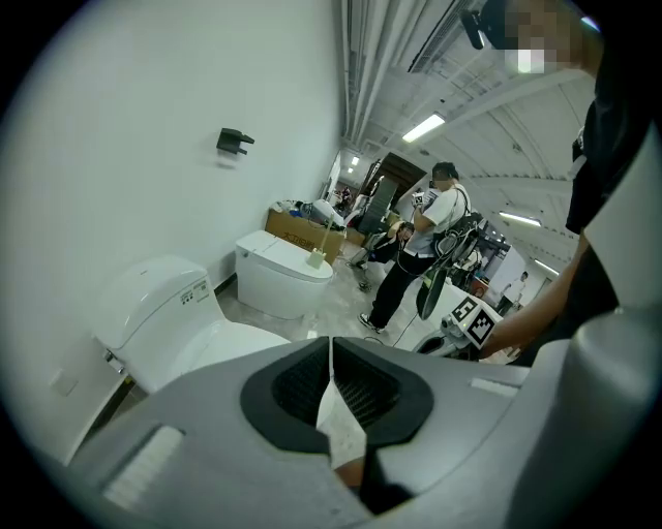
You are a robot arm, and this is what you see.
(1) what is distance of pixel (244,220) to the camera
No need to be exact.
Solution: 1.12 m
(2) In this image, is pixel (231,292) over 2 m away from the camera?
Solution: nope
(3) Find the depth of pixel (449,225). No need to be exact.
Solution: 0.89 m
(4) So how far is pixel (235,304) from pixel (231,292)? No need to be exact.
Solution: 0.14 m
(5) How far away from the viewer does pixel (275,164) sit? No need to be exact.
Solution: 1.21 m
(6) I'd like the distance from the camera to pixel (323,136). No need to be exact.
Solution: 2.15 m
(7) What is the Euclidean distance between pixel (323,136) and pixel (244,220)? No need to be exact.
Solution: 2.05 m
